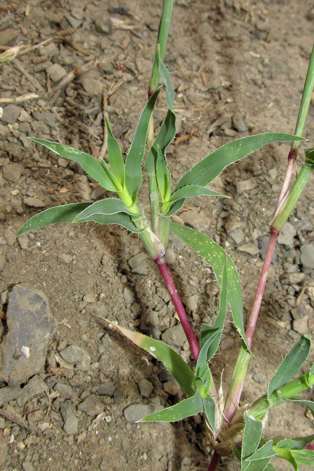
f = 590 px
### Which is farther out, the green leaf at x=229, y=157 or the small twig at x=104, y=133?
The small twig.

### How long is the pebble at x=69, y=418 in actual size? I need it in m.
0.011 meters.

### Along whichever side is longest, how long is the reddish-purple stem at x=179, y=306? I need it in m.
0.035 meters.

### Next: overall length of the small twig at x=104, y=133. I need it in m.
0.028 meters.

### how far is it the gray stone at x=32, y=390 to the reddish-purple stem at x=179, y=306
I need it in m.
0.057 meters.

